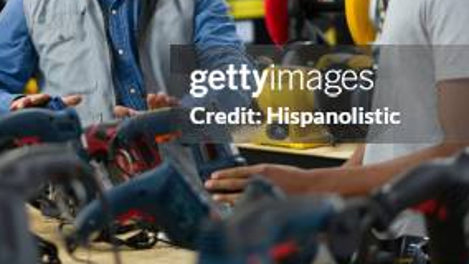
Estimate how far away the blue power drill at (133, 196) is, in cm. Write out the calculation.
Edges: (78, 215), (211, 215)
True size ≈ 25.5 cm
Size in pixels = 211 − 78 = 133 px
Focal length ≈ 1440 px
Depth = focal length × true size ÷ size in pixels = 1440 × 25.5 ÷ 133 = 276.1 cm
